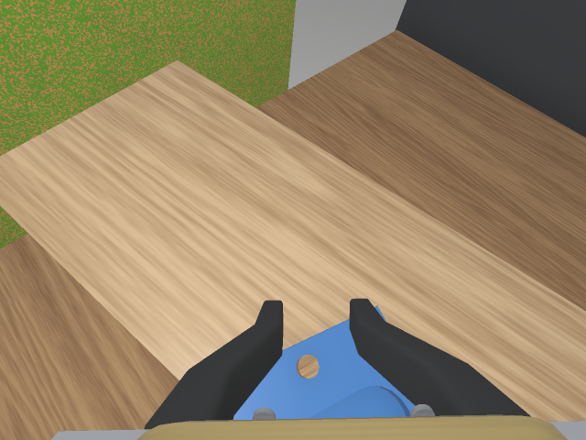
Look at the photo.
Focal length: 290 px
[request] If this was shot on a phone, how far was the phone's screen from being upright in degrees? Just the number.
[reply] 60
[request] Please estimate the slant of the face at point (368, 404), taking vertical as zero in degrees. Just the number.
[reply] 90
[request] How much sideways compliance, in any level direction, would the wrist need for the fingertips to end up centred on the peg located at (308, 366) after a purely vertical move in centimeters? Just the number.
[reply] 2
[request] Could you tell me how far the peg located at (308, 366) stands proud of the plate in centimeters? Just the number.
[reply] 1
